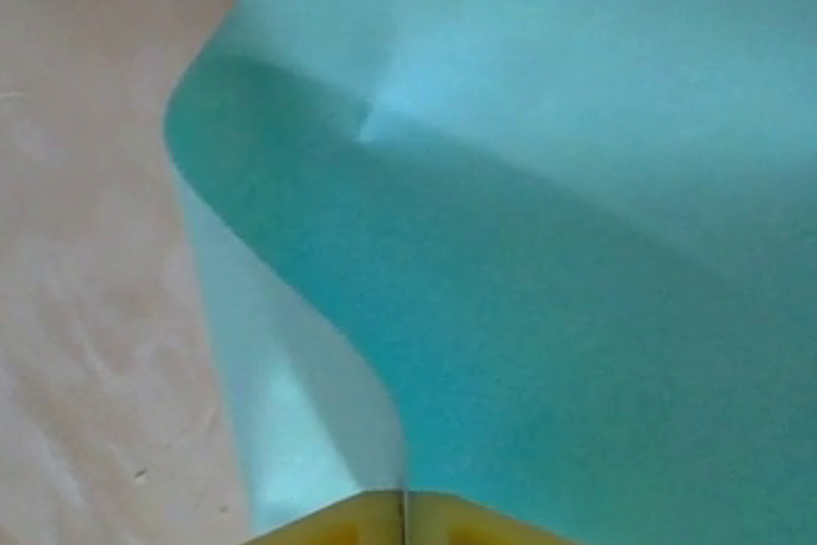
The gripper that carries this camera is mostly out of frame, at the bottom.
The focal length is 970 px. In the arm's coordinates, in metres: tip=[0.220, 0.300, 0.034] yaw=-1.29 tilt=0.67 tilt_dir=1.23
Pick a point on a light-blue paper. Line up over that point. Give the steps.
Light-blue paper: pixel (690, 94)
Spot straight below the gripper: (514, 463)
Error right in the image ≈ 0.020 m
Error up in the image ≈ 0.043 m
Image right, in the arm's axes = (cos(yaw), sin(yaw)) = (cos(-1.29), sin(-1.29)) = (0.277, -0.961)
Image up, in the arm's axes = (-sin(yaw), cos(yaw)) = (0.961, 0.277)
Move = error right · image right + error up · image up = 0.020 · (0.277, -0.961) + 0.043 · (0.961, 0.277) = (0.047, -0.007) m
Goal = tip + move = (0.220, 0.300) + (0.047, -0.007) = (0.267, 0.293) m
Length of the move = √(0.047² + (-0.007)²) = 0.048 m
Lined up to begin with (within 0.02 m)? 0.048 ≥ 0.02, so no
